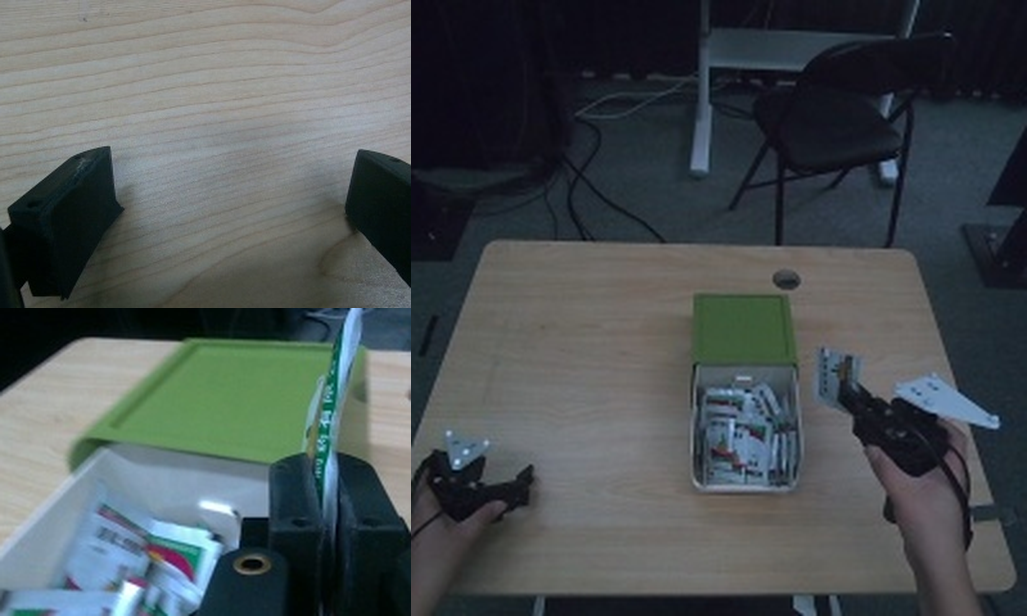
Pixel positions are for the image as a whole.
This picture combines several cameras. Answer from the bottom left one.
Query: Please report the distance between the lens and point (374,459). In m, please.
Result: 0.380 metres
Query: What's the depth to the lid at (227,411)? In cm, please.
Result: 26.6 centimetres
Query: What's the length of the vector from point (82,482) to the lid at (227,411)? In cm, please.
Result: 9.1 centimetres
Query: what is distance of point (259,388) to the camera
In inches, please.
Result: 10.9 inches
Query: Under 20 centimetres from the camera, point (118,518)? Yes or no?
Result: No
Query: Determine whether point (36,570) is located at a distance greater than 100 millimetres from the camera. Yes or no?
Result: Yes
